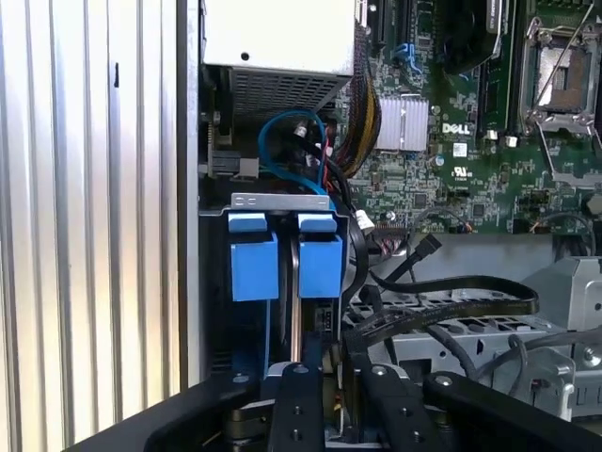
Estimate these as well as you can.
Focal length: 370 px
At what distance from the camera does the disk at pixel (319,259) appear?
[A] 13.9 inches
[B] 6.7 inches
B
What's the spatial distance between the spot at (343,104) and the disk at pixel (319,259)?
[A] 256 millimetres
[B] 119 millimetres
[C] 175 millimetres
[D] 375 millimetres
C
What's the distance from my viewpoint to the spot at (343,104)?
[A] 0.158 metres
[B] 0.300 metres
B
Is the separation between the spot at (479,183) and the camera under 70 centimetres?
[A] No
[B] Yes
B
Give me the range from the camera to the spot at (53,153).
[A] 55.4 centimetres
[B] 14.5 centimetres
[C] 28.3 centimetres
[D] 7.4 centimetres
C
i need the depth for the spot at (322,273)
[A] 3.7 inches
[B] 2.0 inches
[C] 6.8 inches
C
